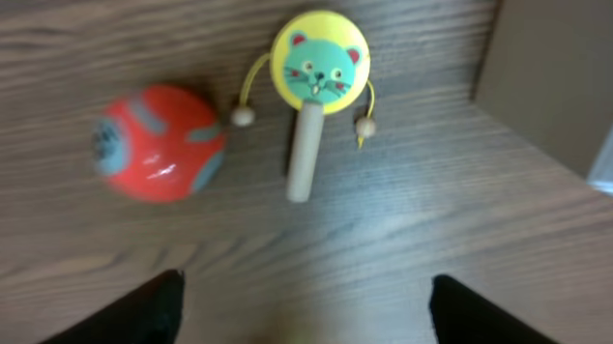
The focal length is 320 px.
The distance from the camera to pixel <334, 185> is 0.20 metres.
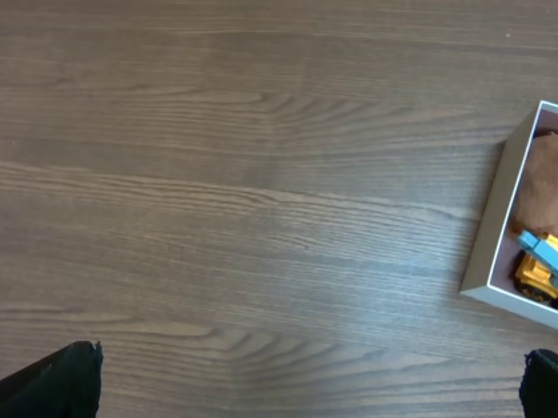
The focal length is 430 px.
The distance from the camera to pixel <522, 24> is 0.51 metres.
